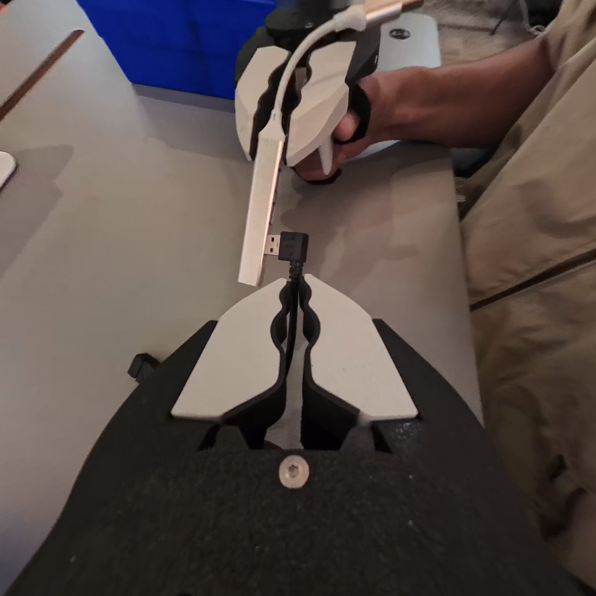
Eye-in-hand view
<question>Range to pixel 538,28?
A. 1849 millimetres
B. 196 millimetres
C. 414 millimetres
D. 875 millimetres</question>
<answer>A.</answer>
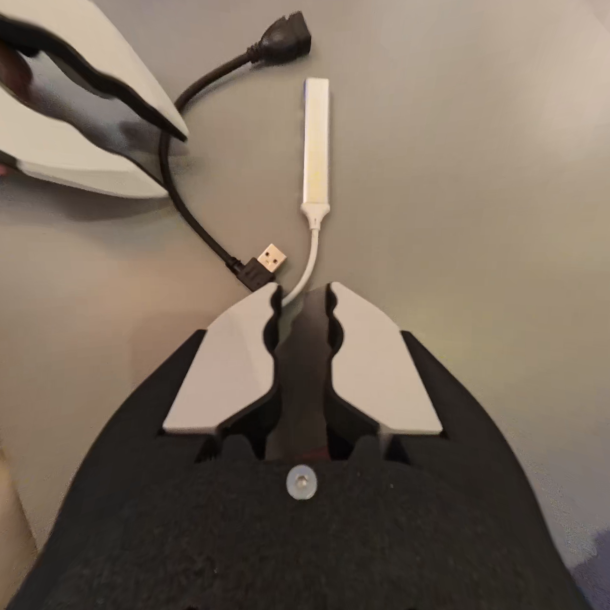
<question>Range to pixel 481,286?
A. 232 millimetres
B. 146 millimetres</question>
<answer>B.</answer>
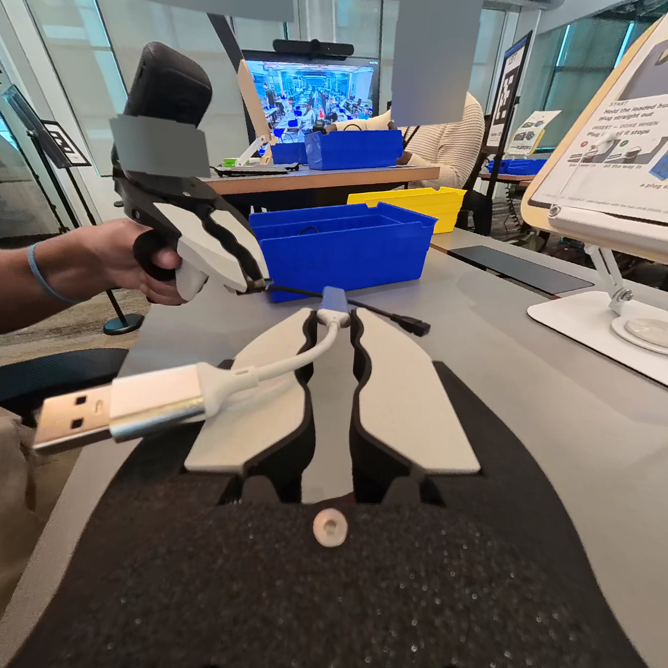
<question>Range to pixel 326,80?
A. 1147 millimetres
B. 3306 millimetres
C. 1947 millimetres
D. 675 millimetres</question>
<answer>B.</answer>
